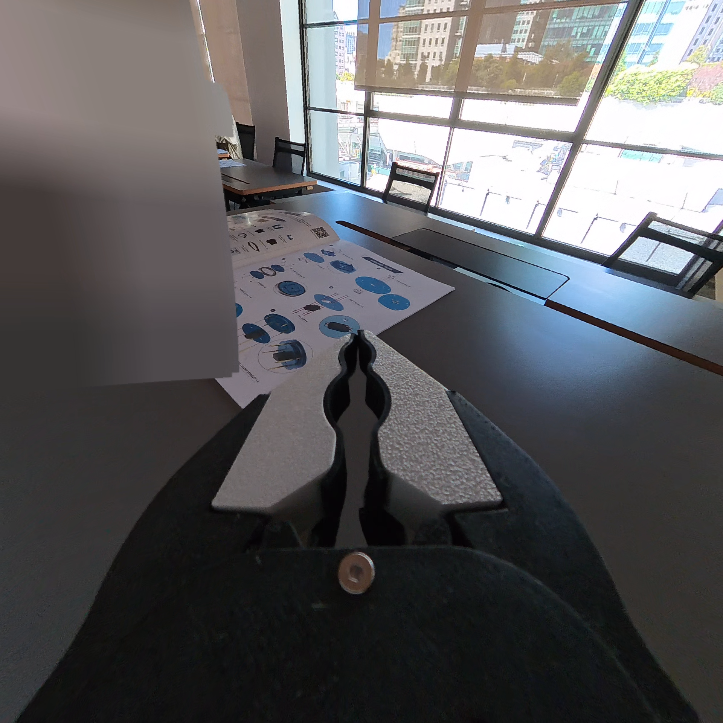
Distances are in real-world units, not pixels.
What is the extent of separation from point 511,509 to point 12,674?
192 mm

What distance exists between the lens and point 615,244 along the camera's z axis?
2731mm

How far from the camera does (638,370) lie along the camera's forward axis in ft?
0.91

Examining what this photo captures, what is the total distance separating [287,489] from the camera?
67 millimetres

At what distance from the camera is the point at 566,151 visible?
2.67m

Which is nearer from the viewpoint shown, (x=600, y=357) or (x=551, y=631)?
(x=551, y=631)

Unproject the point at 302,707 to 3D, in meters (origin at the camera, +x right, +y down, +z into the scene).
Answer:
(-0.007, 0.043, 0.038)

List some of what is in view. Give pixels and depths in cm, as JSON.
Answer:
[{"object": "dark counter", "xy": [548, 391], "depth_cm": 24.8}, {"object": "matt dark table", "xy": [508, 391], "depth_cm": 24.6}]

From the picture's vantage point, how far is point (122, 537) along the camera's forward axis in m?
0.15

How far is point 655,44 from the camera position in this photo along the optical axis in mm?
2103

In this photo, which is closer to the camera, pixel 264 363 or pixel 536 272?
pixel 264 363

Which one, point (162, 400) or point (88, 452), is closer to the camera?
point (88, 452)

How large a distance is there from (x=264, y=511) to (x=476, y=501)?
0.147 ft

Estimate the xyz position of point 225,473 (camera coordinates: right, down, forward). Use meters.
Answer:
(-0.032, 0.026, 0.071)

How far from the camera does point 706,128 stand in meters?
2.12

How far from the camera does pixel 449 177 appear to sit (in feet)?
11.27

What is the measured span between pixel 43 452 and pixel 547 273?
552mm

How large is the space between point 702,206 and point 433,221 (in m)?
3.10
